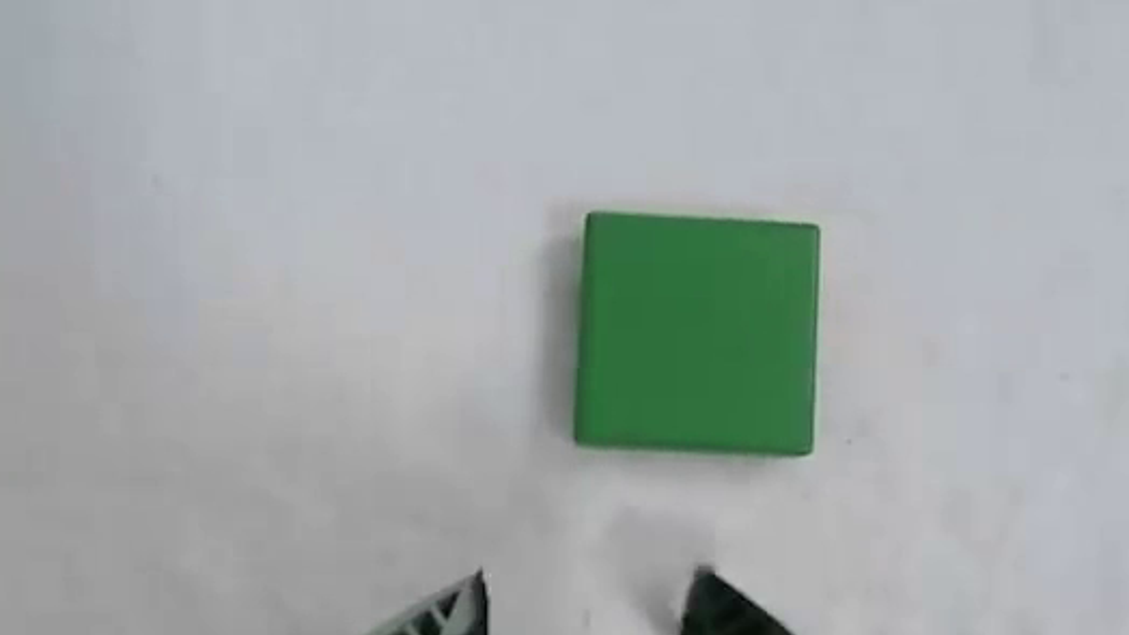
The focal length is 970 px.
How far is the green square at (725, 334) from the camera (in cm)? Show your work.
Real size ≈ 3.4 cm
Opposite edges: (578, 328), (815, 339)
Size in pixels = √((815 - 578)² + (339 - 328)²) = 237 px
Distance = focal length · real size / size in pixels = 970 · 3.4 / 237 = 13.9 cm
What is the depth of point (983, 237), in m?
0.15
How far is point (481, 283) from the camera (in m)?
0.15
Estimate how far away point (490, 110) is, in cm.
15.8
